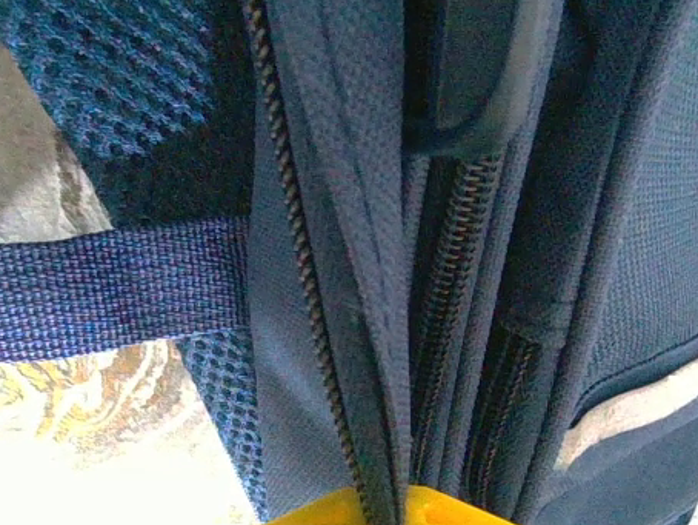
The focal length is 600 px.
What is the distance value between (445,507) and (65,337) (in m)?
0.078

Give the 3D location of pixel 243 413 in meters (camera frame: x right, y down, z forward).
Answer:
(-0.024, 0.035, 0.139)

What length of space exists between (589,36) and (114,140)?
92 mm

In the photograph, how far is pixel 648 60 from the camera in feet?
0.373

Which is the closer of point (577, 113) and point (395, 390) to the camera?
point (395, 390)

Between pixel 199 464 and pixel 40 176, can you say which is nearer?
pixel 40 176

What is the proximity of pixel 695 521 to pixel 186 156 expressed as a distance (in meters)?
0.648

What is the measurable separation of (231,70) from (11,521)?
0.106 metres

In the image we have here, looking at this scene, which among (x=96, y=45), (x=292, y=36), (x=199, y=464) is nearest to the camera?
(x=292, y=36)

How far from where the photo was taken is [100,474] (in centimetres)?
14.0

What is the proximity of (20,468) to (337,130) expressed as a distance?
4.20 inches

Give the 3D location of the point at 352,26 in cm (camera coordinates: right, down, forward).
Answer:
(0.0, -2.6, 6.9)

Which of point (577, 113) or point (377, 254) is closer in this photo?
point (377, 254)

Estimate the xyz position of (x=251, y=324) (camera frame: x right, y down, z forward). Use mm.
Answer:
(-19, 12, 119)

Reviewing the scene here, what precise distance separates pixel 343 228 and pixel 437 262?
3.2 centimetres

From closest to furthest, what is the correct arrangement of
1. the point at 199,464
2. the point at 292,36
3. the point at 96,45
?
the point at 292,36 → the point at 96,45 → the point at 199,464

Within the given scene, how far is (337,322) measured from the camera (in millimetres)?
71

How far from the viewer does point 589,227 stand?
120 millimetres

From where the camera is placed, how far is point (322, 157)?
67 mm

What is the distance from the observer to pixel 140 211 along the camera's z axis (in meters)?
0.115

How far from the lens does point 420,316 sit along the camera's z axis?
10.2 cm

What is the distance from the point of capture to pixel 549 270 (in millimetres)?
124

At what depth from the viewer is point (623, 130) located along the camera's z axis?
0.115 m
